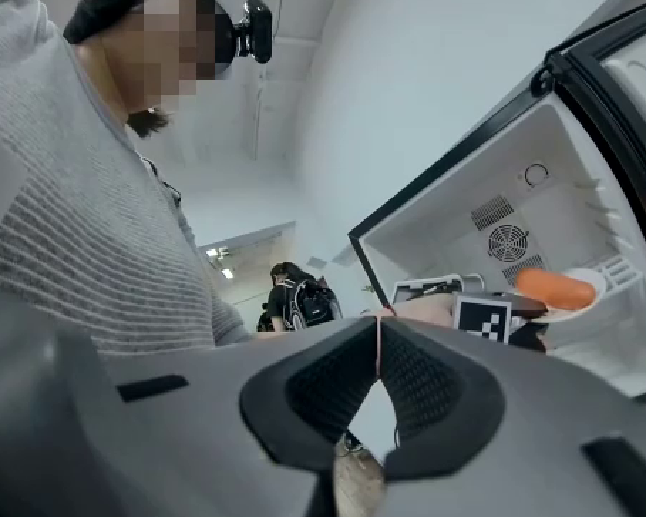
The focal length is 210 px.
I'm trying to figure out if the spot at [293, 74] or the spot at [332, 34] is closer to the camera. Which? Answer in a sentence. The spot at [293, 74] and the spot at [332, 34] differ in depth, and the closer of them is the spot at [332, 34].
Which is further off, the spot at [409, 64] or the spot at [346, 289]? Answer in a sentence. Depth comparison of the spot at [409, 64] and the spot at [346, 289]: the farther is the spot at [346, 289].
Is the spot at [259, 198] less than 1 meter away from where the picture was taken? No.
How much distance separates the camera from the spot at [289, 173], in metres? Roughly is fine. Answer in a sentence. In this image, the depth of the spot at [289, 173] is roughly 2.9 meters.
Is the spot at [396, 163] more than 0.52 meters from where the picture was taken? Yes.
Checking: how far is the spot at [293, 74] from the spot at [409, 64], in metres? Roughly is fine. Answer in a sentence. The segment joining the spot at [293, 74] and the spot at [409, 64] has a length of 1.3 meters.
